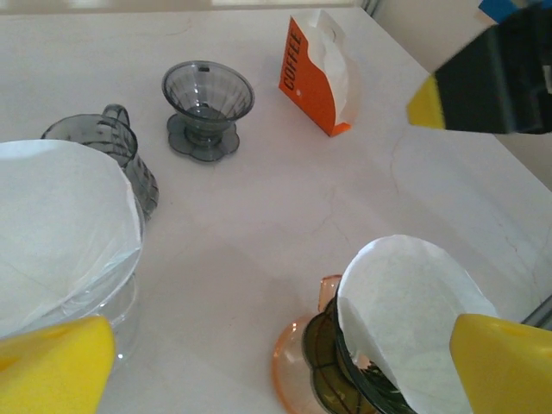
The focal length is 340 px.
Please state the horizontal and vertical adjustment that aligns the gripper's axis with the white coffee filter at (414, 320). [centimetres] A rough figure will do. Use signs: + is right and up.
(9, -10)
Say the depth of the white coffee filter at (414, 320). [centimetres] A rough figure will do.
24
